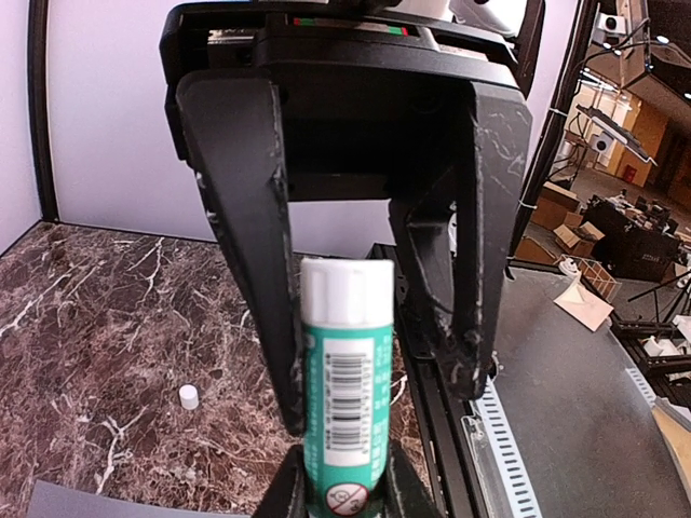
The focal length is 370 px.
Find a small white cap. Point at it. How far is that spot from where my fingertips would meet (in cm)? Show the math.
Where the fingertips would meet: pixel (345, 456), depth ≈ 9.2 cm
Small white cap: pixel (347, 294), depth ≈ 6.9 cm
Forward = object depth − fingertip depth = 6.9 − 9.2 = -2.3 cm
Right of the fingertips ≈ -0.1 cm
Down from the fingertips ≈ -4.8 cm
Straight-line distance = √(forward² + right² + down²) = √((-2.3)² + (-0.1)² + (-4.8)²) = 5.3 cm
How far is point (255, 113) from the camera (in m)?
0.068
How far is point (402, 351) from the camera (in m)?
0.505
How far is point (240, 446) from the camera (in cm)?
34.0
